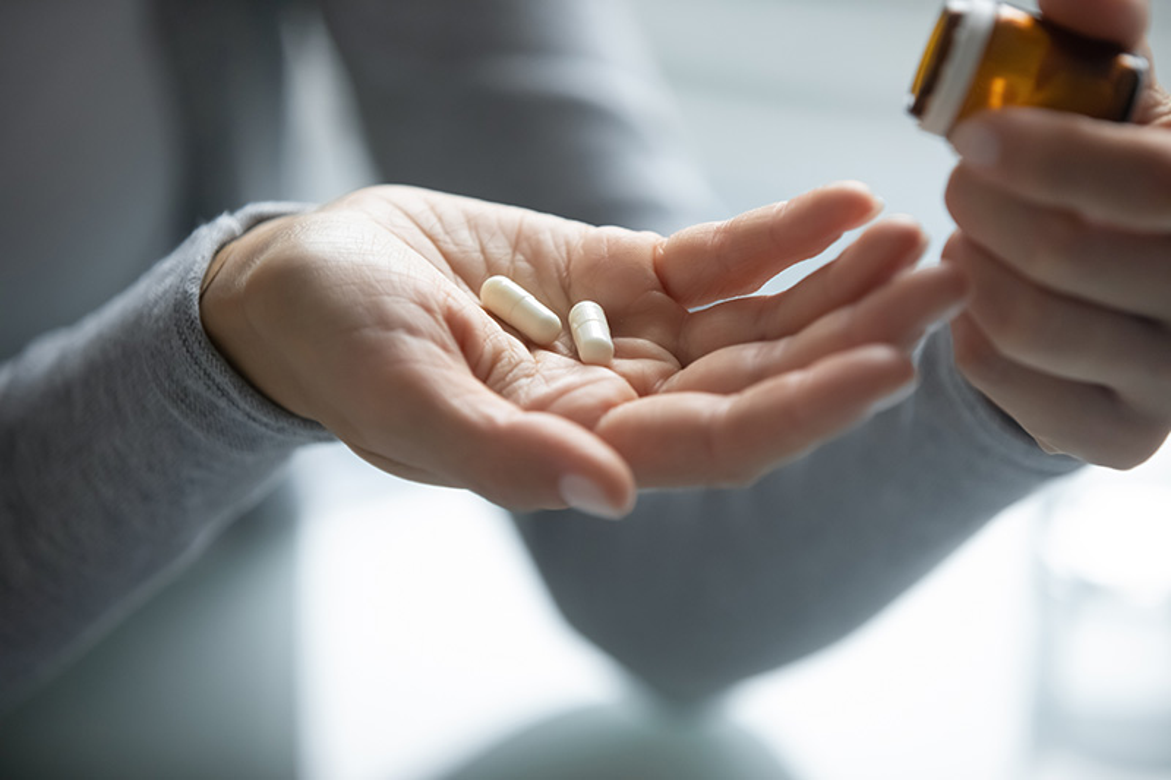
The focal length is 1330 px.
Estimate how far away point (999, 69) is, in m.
0.208
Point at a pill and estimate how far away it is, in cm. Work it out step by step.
Pixel: (520, 309)
Edges: (483, 284), (556, 337)
Span in pixels = sqrt((556 - 483)**2 + (337 - 284)**2) = 90 px
Actual span ~ 1.8 cm
Depth = focal length * actual span / span in pixels = 1330 * 1.8 / 90 = 26.6 cm
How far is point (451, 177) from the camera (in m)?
0.375
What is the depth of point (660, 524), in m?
0.331
